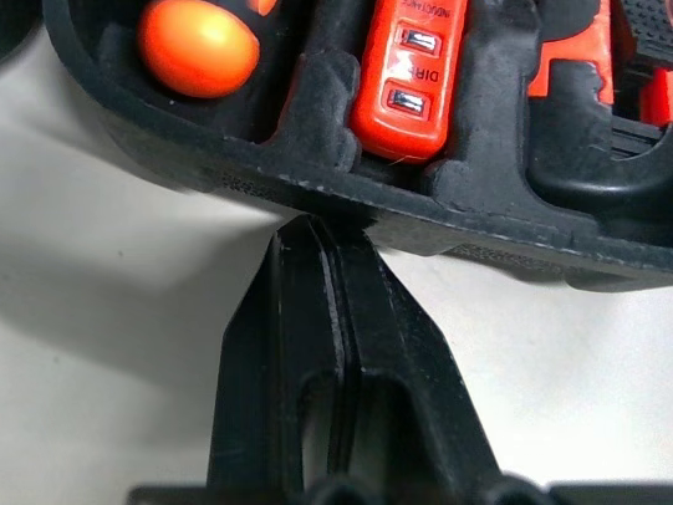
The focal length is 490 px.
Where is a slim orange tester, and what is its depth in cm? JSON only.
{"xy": [403, 106], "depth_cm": 8.8}
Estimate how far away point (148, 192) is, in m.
0.100
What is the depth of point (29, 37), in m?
0.107
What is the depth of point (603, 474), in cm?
9.2
